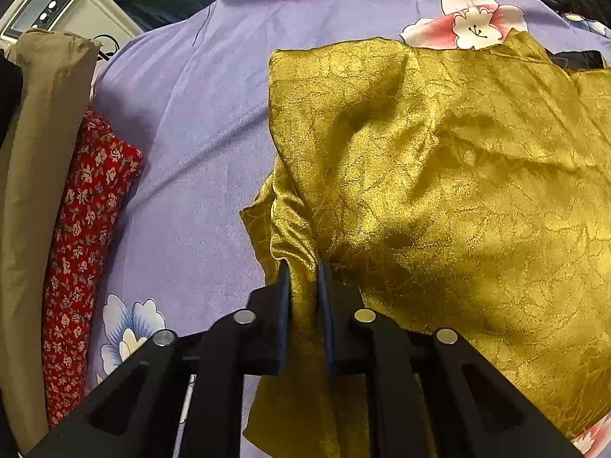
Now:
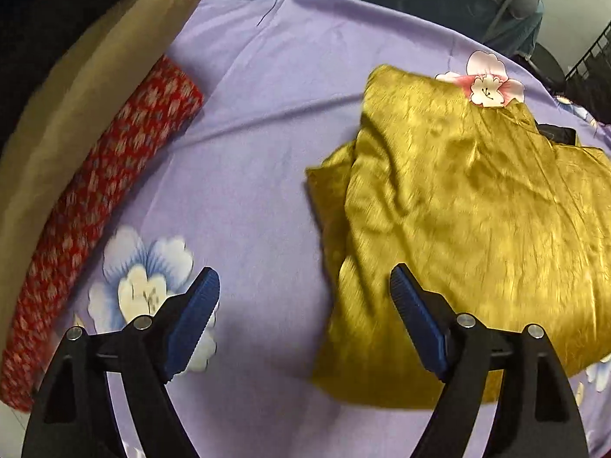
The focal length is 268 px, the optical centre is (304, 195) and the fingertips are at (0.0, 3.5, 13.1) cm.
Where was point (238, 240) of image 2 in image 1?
[197, 296]
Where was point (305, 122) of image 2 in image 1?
[243, 143]
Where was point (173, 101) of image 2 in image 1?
[107, 169]
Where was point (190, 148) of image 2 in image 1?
[145, 205]
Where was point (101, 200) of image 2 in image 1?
[78, 279]
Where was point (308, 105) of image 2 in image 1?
[245, 120]
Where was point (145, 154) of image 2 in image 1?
[101, 227]
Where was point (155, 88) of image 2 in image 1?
[86, 165]
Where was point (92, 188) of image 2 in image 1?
[67, 271]
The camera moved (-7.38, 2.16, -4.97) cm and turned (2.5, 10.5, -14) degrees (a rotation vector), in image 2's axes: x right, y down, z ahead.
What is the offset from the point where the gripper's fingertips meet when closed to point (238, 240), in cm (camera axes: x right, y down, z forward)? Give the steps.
Same point in image 1: (197, 296)
Lens distortion: too large to triangulate
Depth by eye ≈ 20.5 cm
Right of the camera ≈ -5.2 cm
Down from the camera ≈ 3.6 cm
Offset = (right, down, depth) − fingertips = (-5.2, 3.6, 20.5) − (0.0, 3.5, 13.1) = (-5.2, 0.1, 7.4) cm
If I closed now, would that point be between the fingertips? no
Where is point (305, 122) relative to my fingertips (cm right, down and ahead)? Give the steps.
Same point in image 1: (243, 143)
Lens distortion: small
With the camera's turn undone = (243, 143) rotated by (-2.5, -10.5, 14) degrees = (204, 132)
Shift in x = 204 − 305 = -101 px
Pixels from centre = 204 − 304 = -100 px
Depth = (focal length × move right − pixels from centre × move ahead) / shift = (268 × (-7.38) − (-100) × (-4.97)) / (-101) = (-1977.84 − 497) / (-101) = -2474.84 / (-101) = 24.5 cm
Right of the camera ≈ 0.1 cm
Down from the camera ≈ -6.9 cm
Offset = (right, down, depth) − fingertips = (0.1, -6.9, 24.5) − (0.0, 3.5, 13.1) = (0.1, -10.4, 11.4) cm
If I closed now, would that point be between the fingertips? no
